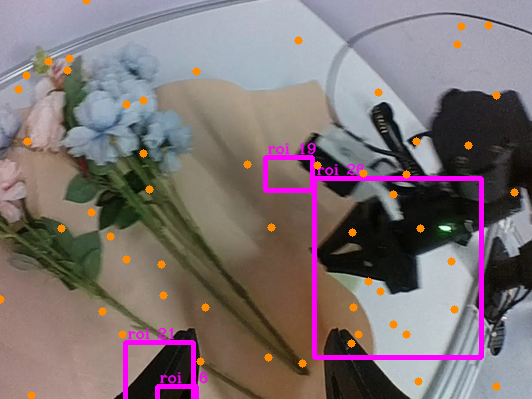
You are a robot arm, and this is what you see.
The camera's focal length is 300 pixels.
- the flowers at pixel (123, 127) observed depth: 0.254 m
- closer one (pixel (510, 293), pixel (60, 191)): pixel (60, 191)
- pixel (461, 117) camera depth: 0.155 m
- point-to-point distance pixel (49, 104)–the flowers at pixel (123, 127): 0.089 m
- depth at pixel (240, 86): 0.426 m
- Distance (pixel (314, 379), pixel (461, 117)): 0.301 m
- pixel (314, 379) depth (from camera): 0.303 m
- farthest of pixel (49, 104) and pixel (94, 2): pixel (94, 2)
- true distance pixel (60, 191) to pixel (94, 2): 0.280 m
